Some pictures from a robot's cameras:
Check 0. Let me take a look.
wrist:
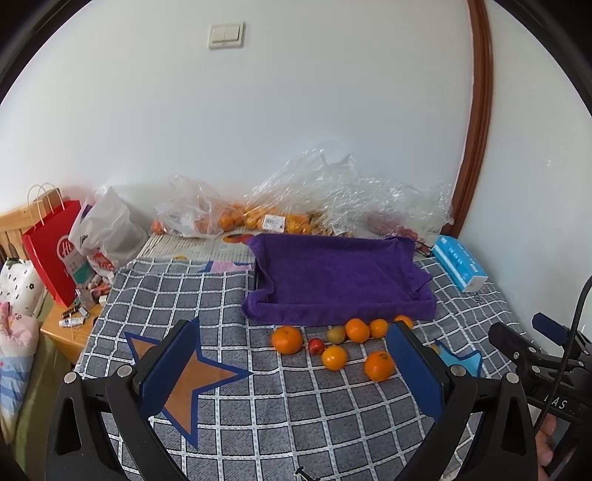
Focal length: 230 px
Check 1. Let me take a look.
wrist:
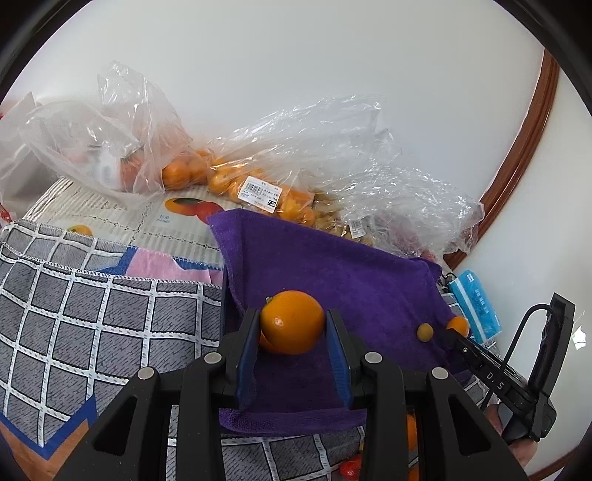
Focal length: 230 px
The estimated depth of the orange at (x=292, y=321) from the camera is 10.6 centimetres.
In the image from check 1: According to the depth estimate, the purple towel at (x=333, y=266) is 28.7 centimetres from the camera.
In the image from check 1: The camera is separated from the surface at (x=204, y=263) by 21.1 centimetres.
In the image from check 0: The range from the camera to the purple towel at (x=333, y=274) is 44.3 centimetres.
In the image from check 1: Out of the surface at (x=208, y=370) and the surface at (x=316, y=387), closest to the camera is the surface at (x=208, y=370).
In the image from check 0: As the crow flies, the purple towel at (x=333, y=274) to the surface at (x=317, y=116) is 39.4 centimetres.
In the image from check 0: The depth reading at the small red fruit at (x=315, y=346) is 29.1 centimetres.
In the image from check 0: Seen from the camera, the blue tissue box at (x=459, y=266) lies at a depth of 42.7 centimetres.
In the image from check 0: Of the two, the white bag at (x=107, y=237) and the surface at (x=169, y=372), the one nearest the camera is the surface at (x=169, y=372).
